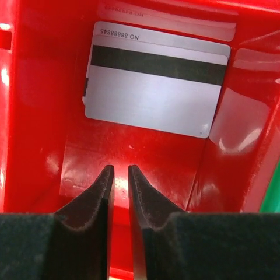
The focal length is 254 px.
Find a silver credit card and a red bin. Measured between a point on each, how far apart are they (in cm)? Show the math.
Silver credit card: at (155, 87), depth ≈ 16.4 cm
Red bin: at (28, 117), depth ≈ 12.1 cm
Difference across the image ≈ 7.0 cm
Depth difference = 16.4 - 12.1 = 4.3 cm
Total distance = √(difference across the image² + depth difference²) = √(7.0² + 4.3²) = 8.2 cm
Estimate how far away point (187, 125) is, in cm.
16.9
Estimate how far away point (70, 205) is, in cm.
8.8
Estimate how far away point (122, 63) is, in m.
0.162
